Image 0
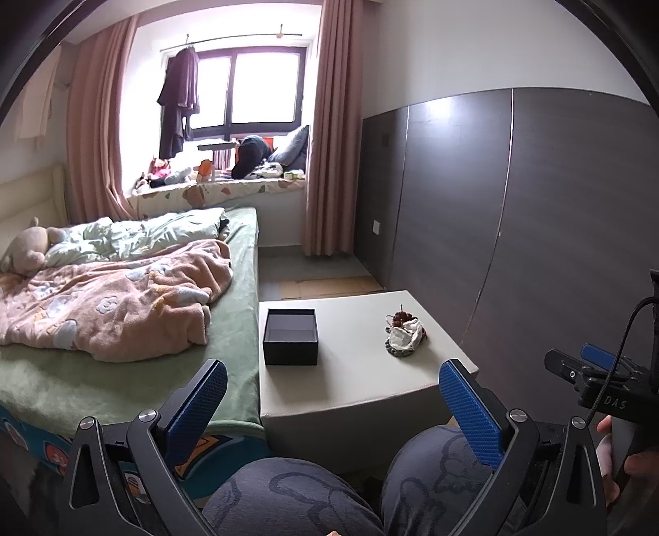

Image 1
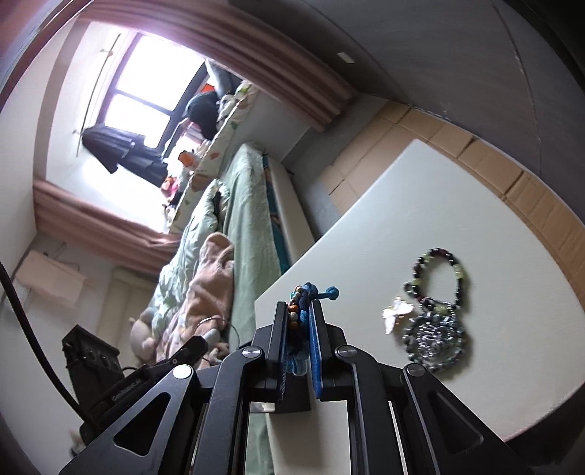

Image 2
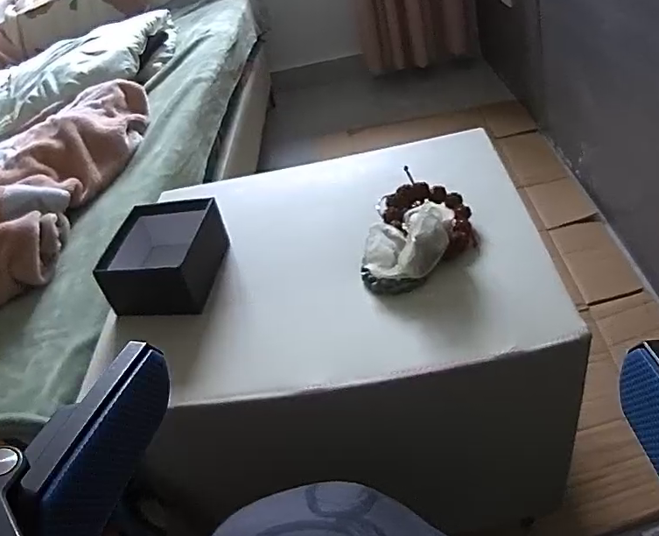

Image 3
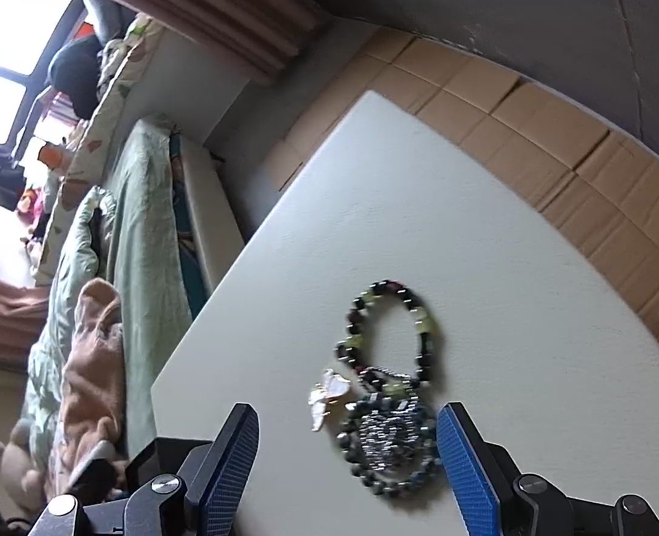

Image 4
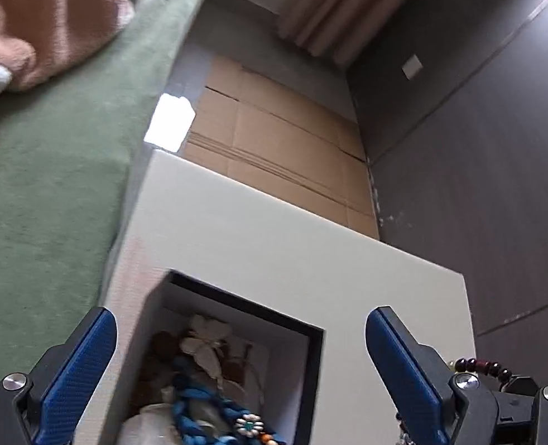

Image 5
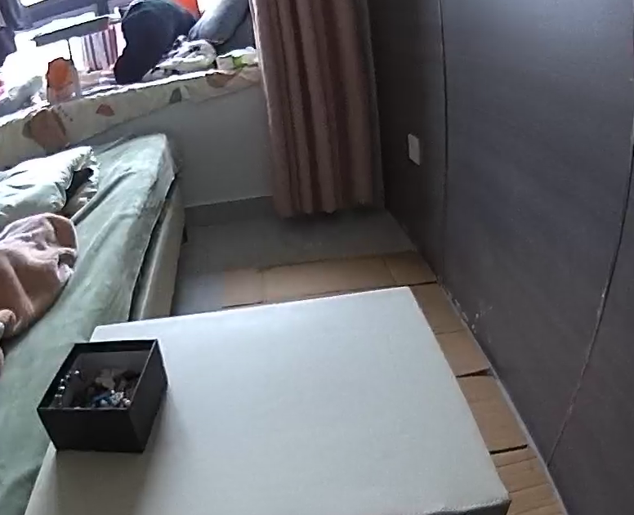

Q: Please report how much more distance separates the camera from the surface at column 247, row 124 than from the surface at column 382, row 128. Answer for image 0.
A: Estimated 83 centimetres.
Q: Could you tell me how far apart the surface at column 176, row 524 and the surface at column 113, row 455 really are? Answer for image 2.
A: My estimate is 54 centimetres.
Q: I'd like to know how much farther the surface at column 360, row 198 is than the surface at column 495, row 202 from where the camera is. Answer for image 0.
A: It's 121 centimetres farther away.
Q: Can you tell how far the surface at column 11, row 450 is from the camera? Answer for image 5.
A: I'd say 44 centimetres.
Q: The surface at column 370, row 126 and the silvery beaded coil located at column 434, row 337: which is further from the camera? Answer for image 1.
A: My answer is the surface at column 370, row 126.
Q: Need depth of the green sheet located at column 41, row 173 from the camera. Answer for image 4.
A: I'd say 20 centimetres.
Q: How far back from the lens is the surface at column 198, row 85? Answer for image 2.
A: Somewhere near 106 centimetres.
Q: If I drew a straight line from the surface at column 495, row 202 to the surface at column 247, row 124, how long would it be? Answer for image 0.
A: My estimate is 260 centimetres.
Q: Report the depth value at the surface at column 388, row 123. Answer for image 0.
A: That's 135 centimetres.
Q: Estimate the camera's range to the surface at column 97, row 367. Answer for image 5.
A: Depth: 52 centimetres.
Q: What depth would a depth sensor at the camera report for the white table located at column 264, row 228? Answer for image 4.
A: It's 29 centimetres away.
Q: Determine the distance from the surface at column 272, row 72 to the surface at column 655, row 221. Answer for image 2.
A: That's roughly 157 centimetres.
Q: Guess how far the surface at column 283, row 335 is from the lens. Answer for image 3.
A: 27 centimetres, roughly.
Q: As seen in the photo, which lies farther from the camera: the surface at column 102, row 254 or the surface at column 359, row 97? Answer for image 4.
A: The surface at column 359, row 97 is more distant.
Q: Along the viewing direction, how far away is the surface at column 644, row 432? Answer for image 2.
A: Looks like 9 centimetres.
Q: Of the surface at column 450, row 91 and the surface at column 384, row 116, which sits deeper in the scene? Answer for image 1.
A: I'd go with the surface at column 384, row 116.
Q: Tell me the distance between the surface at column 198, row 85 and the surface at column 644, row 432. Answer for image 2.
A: Approximately 110 centimetres.
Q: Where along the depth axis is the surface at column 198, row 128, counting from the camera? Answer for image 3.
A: Roughly 157 centimetres from the viewpoint.
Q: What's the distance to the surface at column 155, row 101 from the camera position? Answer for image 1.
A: Roughly 175 centimetres.
